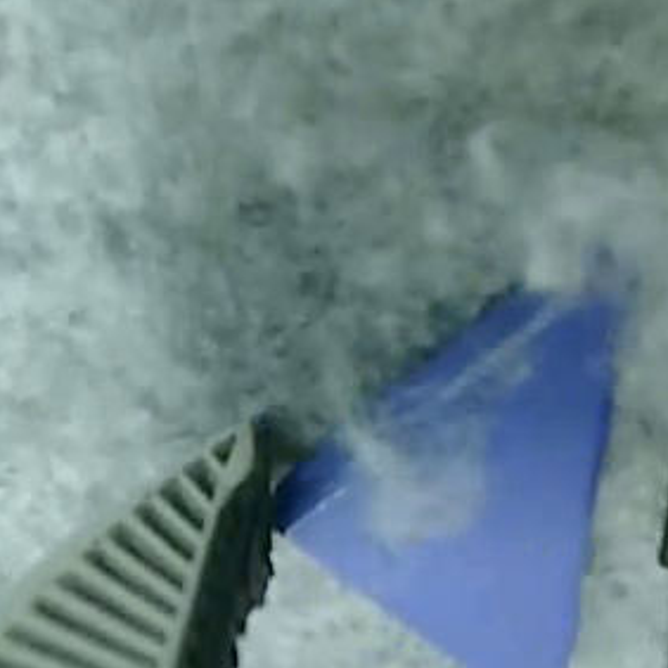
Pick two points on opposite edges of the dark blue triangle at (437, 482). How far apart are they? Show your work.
Real size ≈ 3.4 cm
Edges: (304, 461), (594, 508)
Size in the image = √((594 - 304)² + (508 - 461)²) = 294 px
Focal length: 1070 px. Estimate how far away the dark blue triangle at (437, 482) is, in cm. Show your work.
Distance from the camera = focal length × real size / size in the image = 1070 × 3.4 / 294 = 12.4 cm
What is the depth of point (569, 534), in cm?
12.2
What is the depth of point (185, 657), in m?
0.091
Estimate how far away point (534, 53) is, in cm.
10.5
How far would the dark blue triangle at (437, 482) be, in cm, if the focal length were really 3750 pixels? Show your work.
Distance from the camera = focal length × real size / size in the image = 3750 × 3.4 / 294 = 43.4 cm
